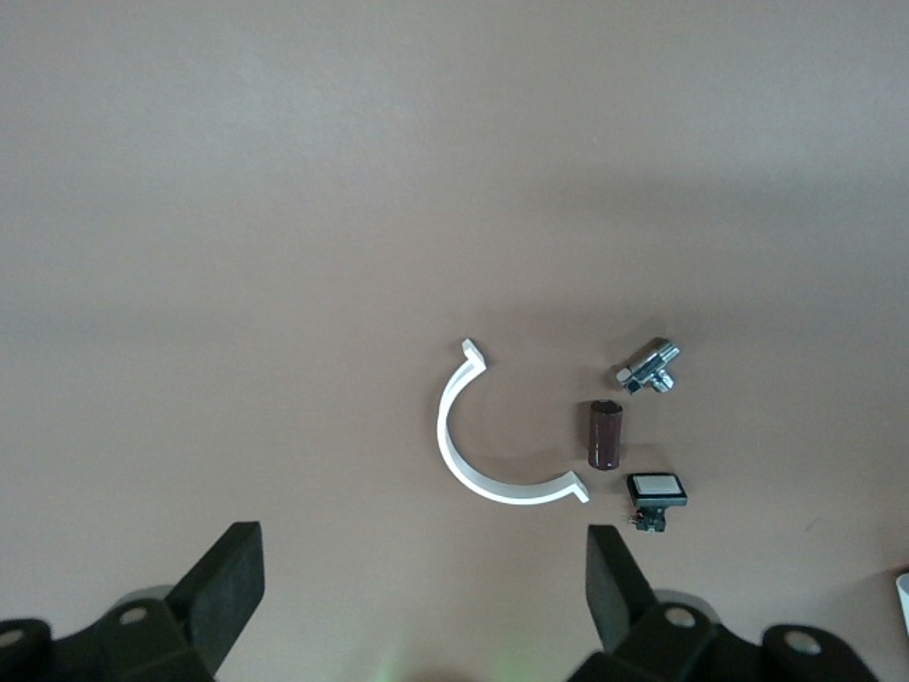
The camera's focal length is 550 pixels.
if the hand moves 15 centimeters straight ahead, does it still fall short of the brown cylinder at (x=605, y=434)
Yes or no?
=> Yes
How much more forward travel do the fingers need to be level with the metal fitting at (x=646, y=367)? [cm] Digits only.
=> 33.3
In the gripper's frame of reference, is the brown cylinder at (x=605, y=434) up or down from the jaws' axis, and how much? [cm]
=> down: 4.9
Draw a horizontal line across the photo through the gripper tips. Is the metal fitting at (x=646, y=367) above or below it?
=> Above
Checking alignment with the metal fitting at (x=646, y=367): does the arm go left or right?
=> right
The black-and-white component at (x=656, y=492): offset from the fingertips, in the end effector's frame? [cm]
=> right: 20.0 / down: 10.9 / forward: 35.7
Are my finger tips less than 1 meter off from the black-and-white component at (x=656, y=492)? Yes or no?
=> Yes
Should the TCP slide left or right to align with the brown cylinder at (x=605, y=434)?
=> right
